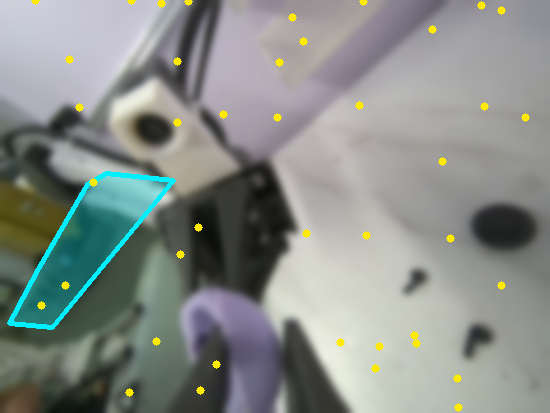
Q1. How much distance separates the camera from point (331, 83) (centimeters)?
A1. 61.9cm

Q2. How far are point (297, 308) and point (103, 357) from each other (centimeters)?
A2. 74.4cm

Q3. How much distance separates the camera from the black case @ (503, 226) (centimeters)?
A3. 27.4cm

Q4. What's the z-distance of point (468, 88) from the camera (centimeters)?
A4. 39.8cm

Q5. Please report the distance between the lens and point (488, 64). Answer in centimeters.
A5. 39.6cm

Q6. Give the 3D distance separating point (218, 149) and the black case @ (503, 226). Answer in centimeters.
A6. 31.2cm

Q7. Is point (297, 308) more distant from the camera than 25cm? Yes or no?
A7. yes

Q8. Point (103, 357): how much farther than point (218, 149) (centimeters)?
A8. 56.7cm

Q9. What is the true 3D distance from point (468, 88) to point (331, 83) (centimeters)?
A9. 30.2cm

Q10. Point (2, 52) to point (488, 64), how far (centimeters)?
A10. 94.0cm

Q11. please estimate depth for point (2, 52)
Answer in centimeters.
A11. 44.3cm

